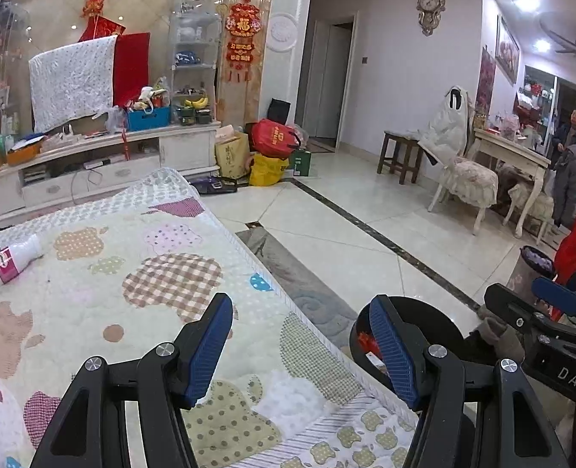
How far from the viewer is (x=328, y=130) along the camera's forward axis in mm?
3920

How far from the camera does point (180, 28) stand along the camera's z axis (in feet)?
4.215

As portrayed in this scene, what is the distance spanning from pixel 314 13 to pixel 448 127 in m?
3.225

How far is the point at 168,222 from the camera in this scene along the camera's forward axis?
0.427m

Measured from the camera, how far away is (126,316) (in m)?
0.245

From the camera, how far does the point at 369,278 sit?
113.2 centimetres

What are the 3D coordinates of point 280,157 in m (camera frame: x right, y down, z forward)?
(-0.061, -0.566, 1.881)

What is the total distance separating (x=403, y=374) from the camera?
0.070 metres

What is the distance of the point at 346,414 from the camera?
0.592 feet

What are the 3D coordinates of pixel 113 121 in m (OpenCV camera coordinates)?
(-1.154, -0.737, 1.331)

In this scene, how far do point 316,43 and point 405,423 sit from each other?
4422 millimetres

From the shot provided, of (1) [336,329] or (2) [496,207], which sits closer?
(1) [336,329]

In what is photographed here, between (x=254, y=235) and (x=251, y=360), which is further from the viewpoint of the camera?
(x=254, y=235)

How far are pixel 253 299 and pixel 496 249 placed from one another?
199.1 cm

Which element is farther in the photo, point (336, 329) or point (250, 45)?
point (250, 45)

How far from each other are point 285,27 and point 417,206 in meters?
1.956

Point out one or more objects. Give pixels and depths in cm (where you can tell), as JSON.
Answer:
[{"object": "pink label", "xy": [7, 268]}, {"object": "quilted table cover", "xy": [155, 273], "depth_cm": 31.2}]

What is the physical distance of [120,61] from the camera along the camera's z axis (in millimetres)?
1301
